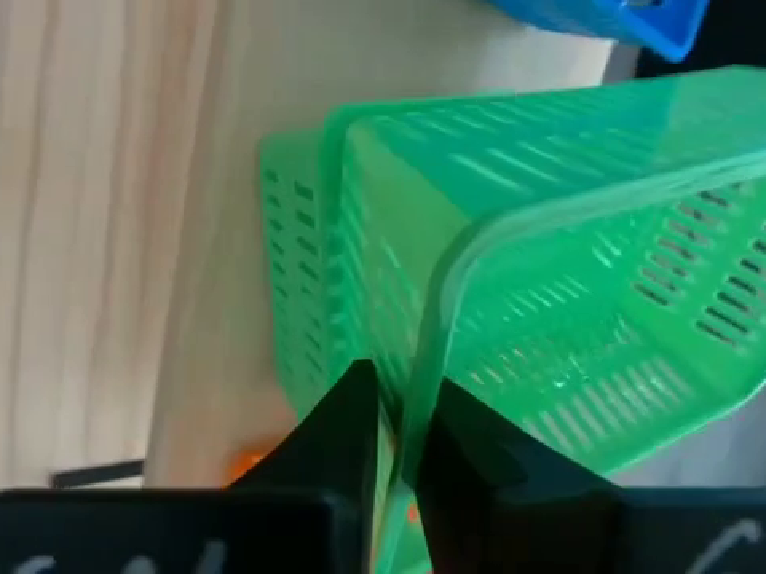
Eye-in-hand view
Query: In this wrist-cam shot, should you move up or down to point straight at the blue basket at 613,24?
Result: Up.
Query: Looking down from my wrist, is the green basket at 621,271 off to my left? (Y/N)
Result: N.
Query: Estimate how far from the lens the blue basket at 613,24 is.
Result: Approx. 16.7 centimeters.
